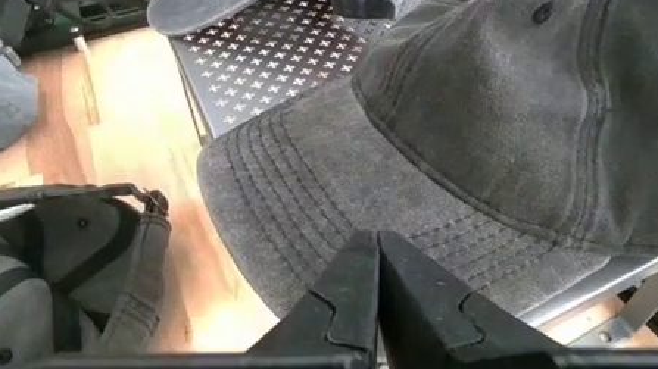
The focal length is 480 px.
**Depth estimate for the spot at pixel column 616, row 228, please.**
approximately 17.1cm

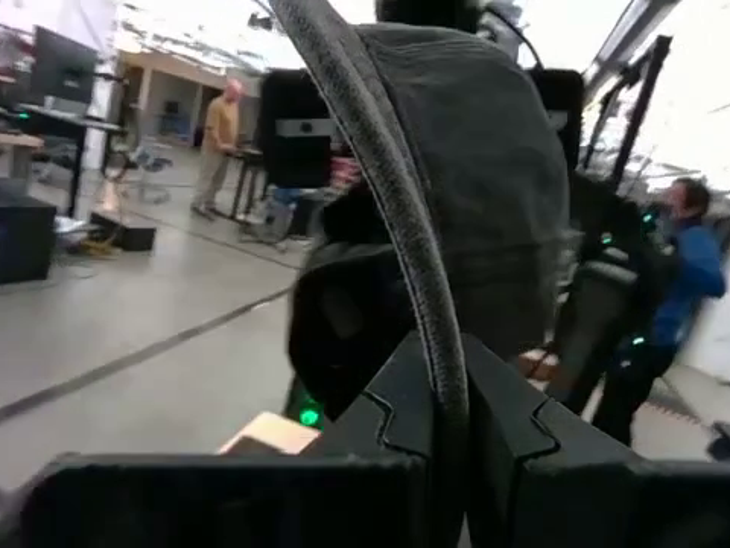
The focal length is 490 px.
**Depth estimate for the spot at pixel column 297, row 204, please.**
approximately 577.7cm

